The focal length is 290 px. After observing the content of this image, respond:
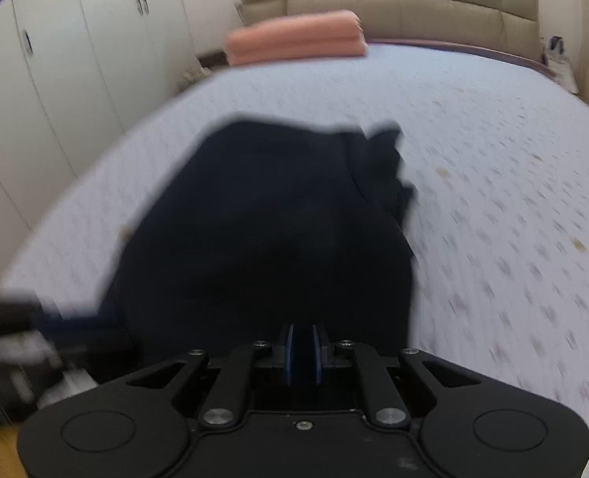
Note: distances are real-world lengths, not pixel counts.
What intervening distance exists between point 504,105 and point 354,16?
81.3cm

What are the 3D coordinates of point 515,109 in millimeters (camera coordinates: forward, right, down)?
(572, 591, -370)

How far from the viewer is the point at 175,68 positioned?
168.9 cm

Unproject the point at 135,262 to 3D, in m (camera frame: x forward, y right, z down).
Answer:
(0.196, -0.120, 0.015)

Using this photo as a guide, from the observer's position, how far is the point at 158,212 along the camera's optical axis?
0.842ft

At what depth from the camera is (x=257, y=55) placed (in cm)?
113.4

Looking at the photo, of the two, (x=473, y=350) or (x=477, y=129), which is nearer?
(x=473, y=350)

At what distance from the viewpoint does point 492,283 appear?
0.775 feet

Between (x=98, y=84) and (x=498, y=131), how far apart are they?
1.70 meters

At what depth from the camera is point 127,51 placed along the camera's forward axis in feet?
4.11

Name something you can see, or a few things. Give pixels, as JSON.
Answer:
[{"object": "garment", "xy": [271, 237]}]

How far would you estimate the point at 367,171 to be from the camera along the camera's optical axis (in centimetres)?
26.9

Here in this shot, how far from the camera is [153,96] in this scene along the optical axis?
155.6cm

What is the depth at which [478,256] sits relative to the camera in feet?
0.86

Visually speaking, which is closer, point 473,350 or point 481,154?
point 473,350

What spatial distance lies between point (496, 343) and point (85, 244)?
0.54m

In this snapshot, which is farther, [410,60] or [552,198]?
[410,60]

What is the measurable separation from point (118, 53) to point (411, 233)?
178.9 centimetres
